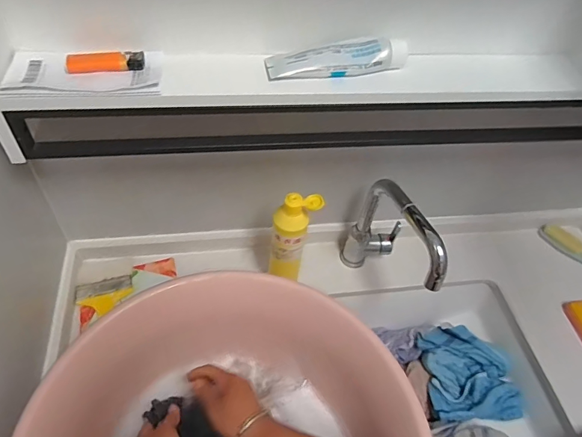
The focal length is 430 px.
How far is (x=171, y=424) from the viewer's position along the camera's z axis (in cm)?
51.5

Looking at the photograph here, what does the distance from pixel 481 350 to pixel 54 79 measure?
763 millimetres

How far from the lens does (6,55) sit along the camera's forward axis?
456mm

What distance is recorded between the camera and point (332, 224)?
2.698ft

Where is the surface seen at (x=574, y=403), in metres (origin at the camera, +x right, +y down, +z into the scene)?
(0.565, 0.369, 0.874)

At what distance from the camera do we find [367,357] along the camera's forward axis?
0.531 m

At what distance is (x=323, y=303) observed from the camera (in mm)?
553

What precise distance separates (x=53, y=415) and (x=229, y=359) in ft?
0.789

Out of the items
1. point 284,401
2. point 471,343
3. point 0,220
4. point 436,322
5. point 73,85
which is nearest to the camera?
point 73,85

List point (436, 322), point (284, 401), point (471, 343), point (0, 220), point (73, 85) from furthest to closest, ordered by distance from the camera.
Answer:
1. point (436, 322)
2. point (471, 343)
3. point (284, 401)
4. point (0, 220)
5. point (73, 85)

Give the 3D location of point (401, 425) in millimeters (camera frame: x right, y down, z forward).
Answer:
(123, 232, 484)

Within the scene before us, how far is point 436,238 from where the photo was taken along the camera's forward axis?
1.879 feet

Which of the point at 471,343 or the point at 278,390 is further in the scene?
the point at 471,343

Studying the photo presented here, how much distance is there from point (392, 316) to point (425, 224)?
372mm

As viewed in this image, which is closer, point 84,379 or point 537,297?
point 84,379

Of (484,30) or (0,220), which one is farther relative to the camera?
(484,30)

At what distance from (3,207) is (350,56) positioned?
1.483ft

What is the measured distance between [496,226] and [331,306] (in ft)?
1.771

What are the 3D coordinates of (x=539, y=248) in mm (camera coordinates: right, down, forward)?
(506, 62, 891)

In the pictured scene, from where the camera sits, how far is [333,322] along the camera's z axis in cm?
55.5

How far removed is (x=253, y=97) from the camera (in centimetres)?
48.4

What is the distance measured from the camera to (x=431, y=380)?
762 mm

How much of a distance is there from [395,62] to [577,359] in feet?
2.356
